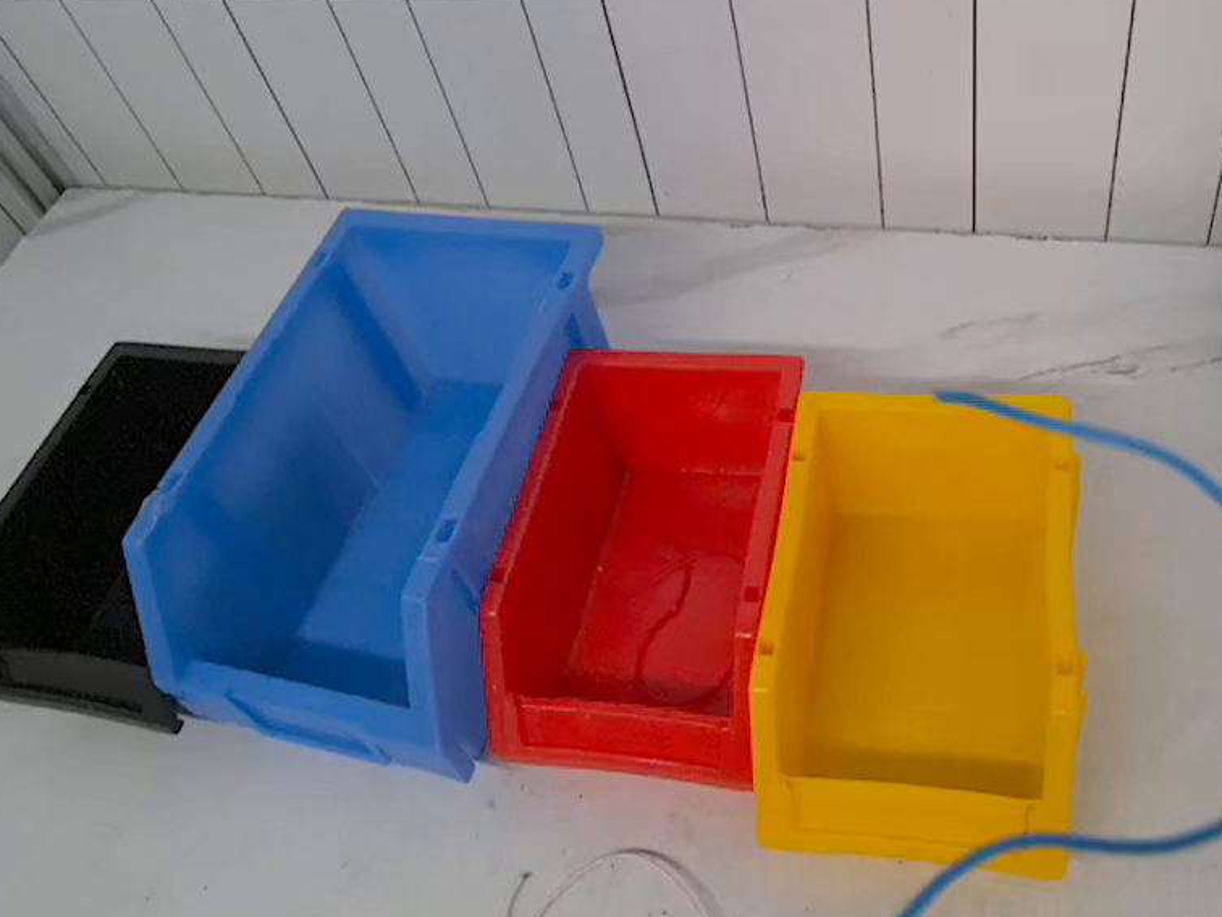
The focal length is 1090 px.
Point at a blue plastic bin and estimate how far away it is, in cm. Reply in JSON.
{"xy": [312, 540], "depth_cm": 56.7}
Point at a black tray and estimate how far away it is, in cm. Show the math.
Pixel: (54, 628)
Edges: (58, 708), (118, 344)
Size in pixels = √((118 − 58)² + (708 − 344)²) = 369 px
Real size ≈ 18.5 cm
Depth = focal length × real size / size in pixels = 1090 × 18.5 / 369 = 54.6 cm
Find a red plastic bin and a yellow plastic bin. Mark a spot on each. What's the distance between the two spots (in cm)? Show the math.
Red plastic bin: at (647, 519), depth ≈ 56.6 cm
Yellow plastic bin: at (917, 675), depth ≈ 49.2 cm
Gap in the image plane ≈ 14.5 cm
Depth gap = 56.6 − 49.2 = 7.4 cm
Distance = √(gap in the image plane² + depth gap²) = √(14.5² + 7.4²) = 16.3 cm
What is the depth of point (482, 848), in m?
0.482
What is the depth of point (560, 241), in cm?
53.2
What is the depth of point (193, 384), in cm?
59.5
